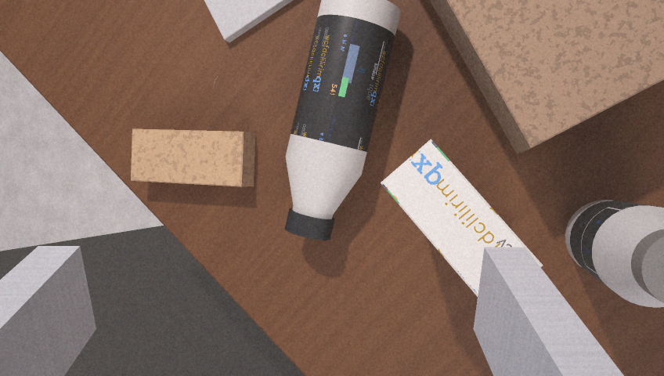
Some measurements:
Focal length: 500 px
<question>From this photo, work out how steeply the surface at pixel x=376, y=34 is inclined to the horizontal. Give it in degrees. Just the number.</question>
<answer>45</answer>
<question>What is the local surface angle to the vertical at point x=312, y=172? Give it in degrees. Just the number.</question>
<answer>68</answer>
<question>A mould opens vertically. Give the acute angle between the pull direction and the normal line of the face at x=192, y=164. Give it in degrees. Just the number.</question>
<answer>0</answer>
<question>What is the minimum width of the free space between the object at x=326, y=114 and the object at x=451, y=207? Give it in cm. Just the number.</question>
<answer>3</answer>
